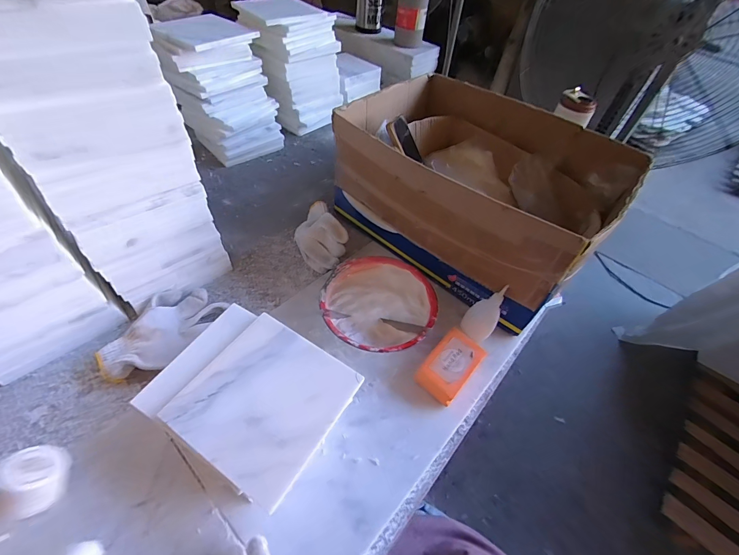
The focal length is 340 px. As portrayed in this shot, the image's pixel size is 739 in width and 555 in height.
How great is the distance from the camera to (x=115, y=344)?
17.73 inches

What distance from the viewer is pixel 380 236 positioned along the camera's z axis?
61.1cm

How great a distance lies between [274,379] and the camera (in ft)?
1.25

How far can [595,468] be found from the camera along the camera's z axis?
1.10 m

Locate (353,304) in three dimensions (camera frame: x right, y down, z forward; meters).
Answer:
(-0.023, 0.039, 0.497)

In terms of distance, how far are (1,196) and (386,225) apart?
454mm

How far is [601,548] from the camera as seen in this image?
0.98 metres

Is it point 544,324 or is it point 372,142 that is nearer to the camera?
point 372,142

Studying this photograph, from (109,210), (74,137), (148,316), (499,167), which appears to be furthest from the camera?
(499,167)

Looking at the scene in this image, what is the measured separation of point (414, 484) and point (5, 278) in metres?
0.50

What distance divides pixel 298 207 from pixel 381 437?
18.86 inches

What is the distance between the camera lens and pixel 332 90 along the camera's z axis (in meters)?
0.88

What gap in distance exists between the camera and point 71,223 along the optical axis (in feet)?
1.24

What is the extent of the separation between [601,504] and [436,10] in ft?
7.64

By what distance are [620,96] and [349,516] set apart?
136.1 centimetres

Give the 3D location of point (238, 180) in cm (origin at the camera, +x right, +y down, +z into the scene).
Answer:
(-28.7, -21.4, 74.6)

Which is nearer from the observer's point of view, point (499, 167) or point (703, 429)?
point (499, 167)

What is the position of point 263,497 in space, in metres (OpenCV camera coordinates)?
(-0.095, 0.197, 0.304)

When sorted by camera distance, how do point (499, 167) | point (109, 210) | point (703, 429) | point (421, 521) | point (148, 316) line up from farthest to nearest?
point (703, 429) → point (499, 167) → point (421, 521) → point (148, 316) → point (109, 210)

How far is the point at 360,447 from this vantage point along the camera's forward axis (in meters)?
0.41

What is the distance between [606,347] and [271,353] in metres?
1.40

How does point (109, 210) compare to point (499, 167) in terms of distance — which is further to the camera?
point (499, 167)

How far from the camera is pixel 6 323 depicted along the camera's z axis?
1.304ft
